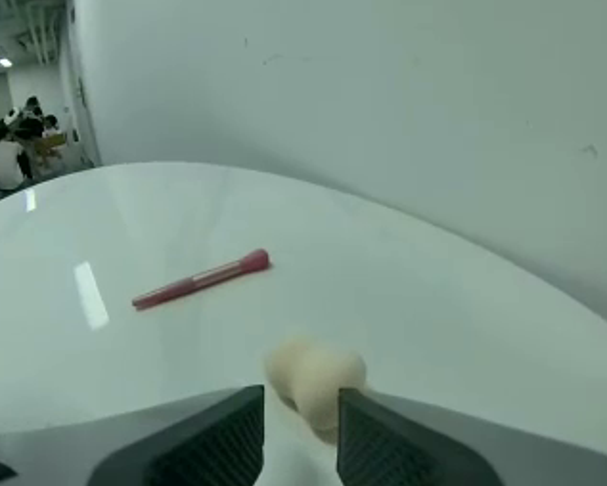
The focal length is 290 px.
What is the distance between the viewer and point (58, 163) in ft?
11.81

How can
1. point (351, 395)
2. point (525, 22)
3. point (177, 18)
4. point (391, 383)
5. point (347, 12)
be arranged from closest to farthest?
1. point (351, 395)
2. point (391, 383)
3. point (525, 22)
4. point (347, 12)
5. point (177, 18)

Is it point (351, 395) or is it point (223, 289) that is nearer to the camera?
point (351, 395)

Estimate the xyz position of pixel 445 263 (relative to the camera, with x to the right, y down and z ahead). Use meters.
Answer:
(0.136, 0.019, 0.260)

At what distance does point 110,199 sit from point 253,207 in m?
0.25

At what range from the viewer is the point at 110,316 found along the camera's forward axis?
20.2cm

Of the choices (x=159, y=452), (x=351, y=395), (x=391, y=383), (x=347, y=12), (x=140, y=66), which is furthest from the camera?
(x=140, y=66)

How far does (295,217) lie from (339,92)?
17.7 centimetres

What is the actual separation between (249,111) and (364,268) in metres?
0.40

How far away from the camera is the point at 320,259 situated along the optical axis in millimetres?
267

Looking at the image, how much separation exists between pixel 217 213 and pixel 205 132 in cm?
40.9

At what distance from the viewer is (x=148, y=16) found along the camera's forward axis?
28.39 inches

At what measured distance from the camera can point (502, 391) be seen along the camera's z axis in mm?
147

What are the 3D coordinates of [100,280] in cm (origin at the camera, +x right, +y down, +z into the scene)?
(-19.2, 3.4, 24.0)

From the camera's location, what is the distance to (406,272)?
0.820 ft

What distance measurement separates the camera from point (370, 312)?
0.21m

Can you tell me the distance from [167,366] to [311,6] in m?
0.44

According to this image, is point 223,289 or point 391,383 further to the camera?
point 223,289

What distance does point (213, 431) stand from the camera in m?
0.07

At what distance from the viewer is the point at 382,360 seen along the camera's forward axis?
174mm

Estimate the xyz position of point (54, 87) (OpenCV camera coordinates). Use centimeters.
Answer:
(-386.6, -246.2, 336.8)

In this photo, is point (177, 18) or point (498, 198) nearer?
point (498, 198)

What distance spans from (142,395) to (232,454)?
0.10m
